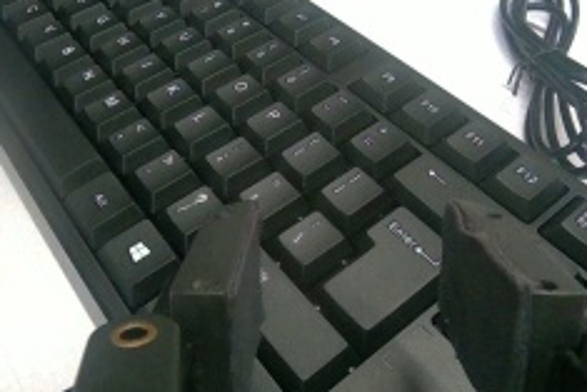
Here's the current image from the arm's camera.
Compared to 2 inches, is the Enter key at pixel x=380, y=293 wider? No
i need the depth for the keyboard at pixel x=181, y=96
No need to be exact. The camera is separated from the keyboard at pixel x=181, y=96 by 7 inches.
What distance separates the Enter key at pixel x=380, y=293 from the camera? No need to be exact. From the lens, the Enter key at pixel x=380, y=293 is about 5 inches away.
